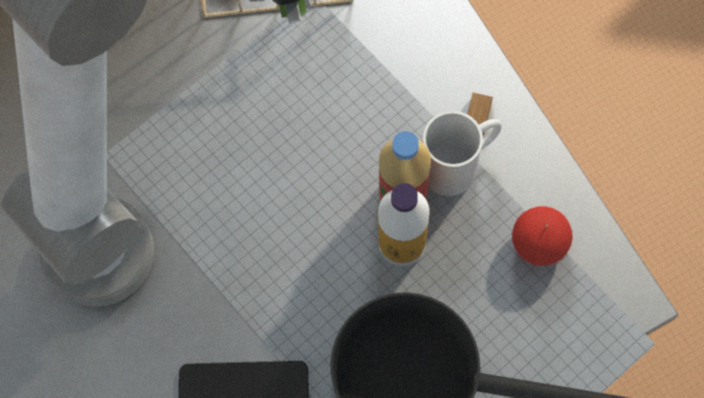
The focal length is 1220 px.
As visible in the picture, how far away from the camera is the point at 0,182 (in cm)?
156.6

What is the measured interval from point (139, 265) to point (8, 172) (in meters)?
0.23

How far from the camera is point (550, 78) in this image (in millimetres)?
2557

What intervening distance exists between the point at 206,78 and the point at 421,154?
1.159ft

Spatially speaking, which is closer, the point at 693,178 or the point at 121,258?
the point at 121,258

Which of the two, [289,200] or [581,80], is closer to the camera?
[289,200]

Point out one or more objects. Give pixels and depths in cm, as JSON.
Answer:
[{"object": "bottle", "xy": [404, 164], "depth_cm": 139.6}, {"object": "mug", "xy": [456, 148], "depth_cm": 156.1}, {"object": "block", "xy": [480, 108], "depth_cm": 156.0}]

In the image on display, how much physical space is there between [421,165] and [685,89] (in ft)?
4.27

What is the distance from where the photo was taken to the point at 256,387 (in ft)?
4.81

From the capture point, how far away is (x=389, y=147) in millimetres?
1410

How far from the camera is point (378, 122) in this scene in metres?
1.58

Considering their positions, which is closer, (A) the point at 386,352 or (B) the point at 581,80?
(A) the point at 386,352

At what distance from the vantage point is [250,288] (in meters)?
1.51

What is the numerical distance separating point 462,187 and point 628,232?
1011 mm

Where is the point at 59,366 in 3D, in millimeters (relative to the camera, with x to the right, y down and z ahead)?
(-356, 204, 1489)

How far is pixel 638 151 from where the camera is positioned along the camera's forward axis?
250.0 cm

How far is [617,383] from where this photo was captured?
2.35 m

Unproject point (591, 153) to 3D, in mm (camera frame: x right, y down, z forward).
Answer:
(490, -93, 2501)
